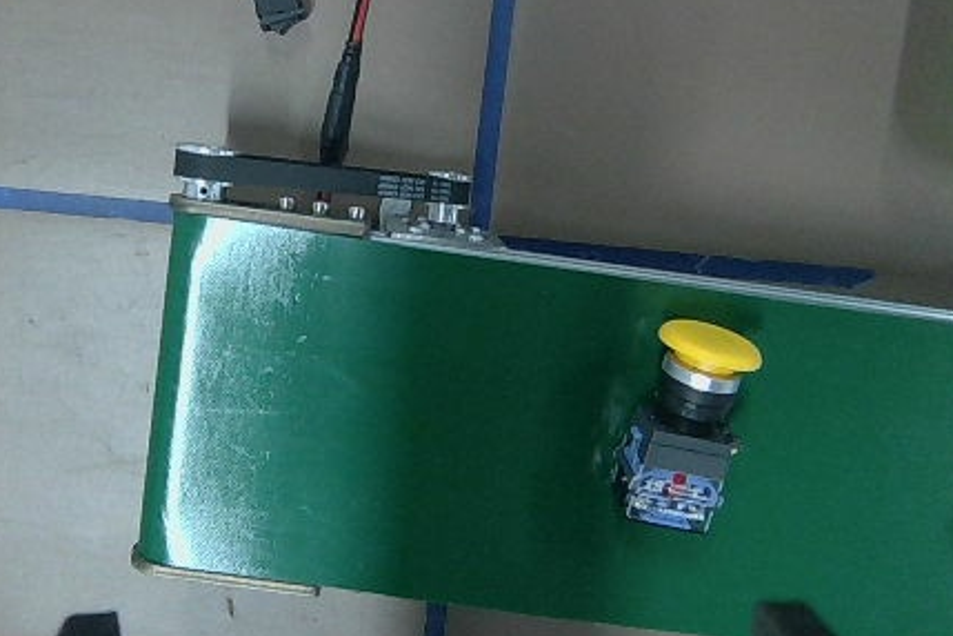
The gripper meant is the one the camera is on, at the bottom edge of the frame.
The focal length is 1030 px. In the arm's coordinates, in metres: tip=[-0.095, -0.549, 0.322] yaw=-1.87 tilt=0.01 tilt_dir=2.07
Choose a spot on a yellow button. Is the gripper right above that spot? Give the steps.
Yellow button: at (709, 350)
Spot straight below the gripper: (388, 326)
Gap right in the image ~ 0.120 m
Gap up in the image ~ -0.007 m
Image right, in the arm's axes = (cos(yaw), sin(yaw)) = (cos(-1.87), sin(-1.87)) = (-0.295, -0.956)
Image up, in the arm's axes = (-sin(yaw), cos(yaw)) = (0.956, -0.295)
Move = gap right * image right + gap up * image up = 0.120 * (-0.295, -0.956) + (-0.007) * (0.956, -0.295) = (-0.042, -0.113) m
Target = tip + move = (-0.095, -0.549) + (-0.042, -0.113) = (-0.137, -0.662) m
Distance to move = sqrt((-0.042)**2 + (-0.113)**2) = 0.121 m
Lined up (within 0.02 m)? 0.121 >= 0.02, so no
